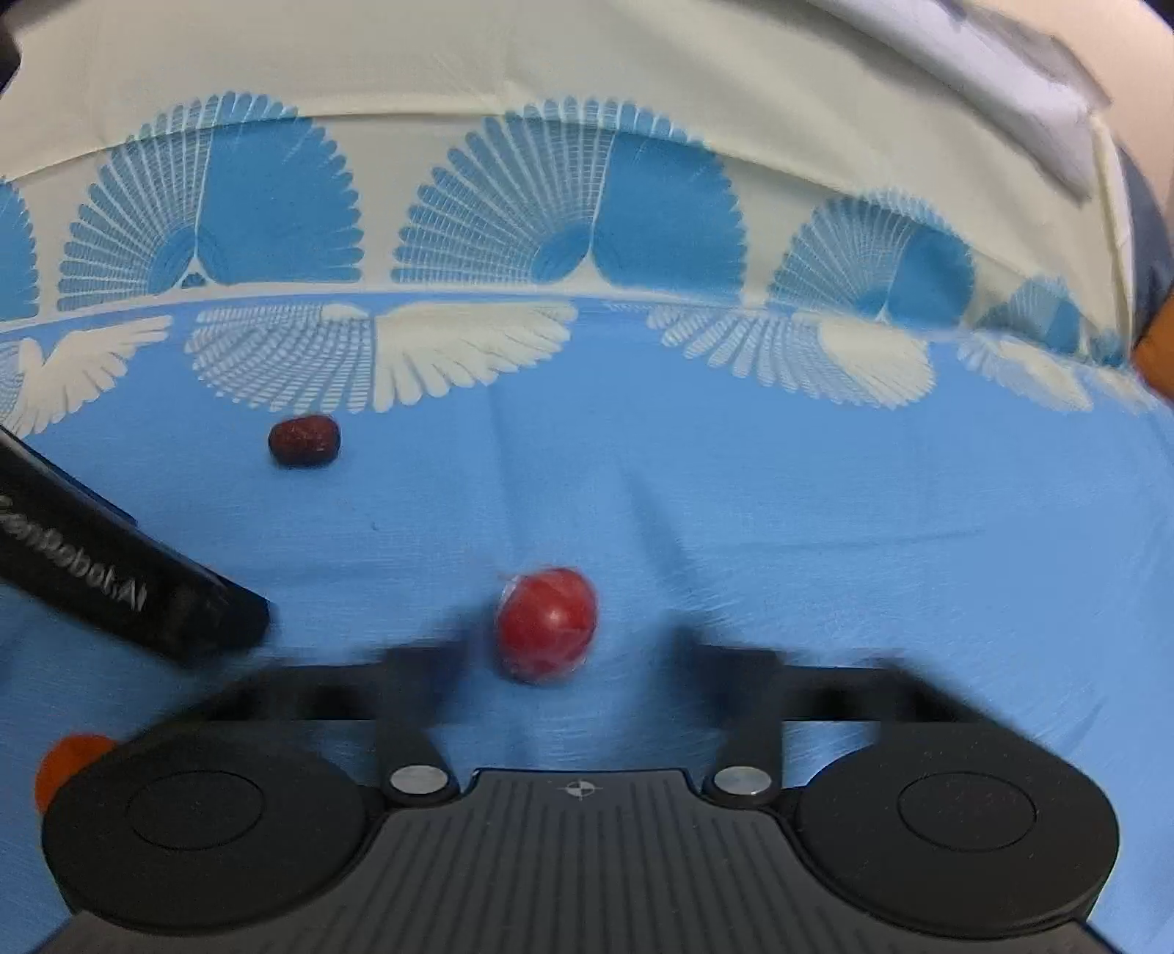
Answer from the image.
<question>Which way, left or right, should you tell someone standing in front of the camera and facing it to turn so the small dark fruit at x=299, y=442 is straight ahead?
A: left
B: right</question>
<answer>B</answer>
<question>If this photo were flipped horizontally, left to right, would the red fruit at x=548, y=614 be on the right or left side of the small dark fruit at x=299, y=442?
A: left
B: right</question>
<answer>A</answer>
